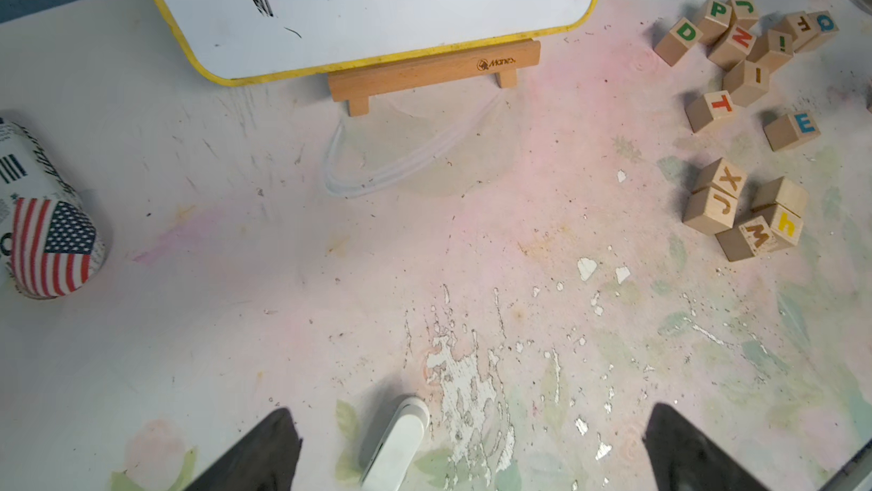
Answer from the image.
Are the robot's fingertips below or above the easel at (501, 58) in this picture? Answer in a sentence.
In the picture, the robot's fingertips are below the easel at (501, 58).
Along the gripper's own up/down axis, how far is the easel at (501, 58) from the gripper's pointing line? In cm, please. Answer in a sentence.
Relative to where the jaws point in the wrist view, the easel is 5.3 cm up.
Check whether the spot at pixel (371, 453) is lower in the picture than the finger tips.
Yes.
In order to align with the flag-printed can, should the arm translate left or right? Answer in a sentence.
Relative to my fingers, the flag-printed can is on my left.
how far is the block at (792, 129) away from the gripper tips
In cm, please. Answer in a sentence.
The separation between the fingertips and the block at (792, 129) measures 44.8 cm.
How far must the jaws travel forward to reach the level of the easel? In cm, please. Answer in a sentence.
Counting only the direction the gripper points, the easel is ahead of the jaw tips by 28.3 cm.
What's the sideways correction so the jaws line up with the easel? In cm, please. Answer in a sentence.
The off-center distance of the easel from the gripper centerline is 2.8 cm right.
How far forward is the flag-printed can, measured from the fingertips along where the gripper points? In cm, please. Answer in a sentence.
Looking down the gripper's axis, the fingertips are behind the flag-printed can by 17.3 cm.
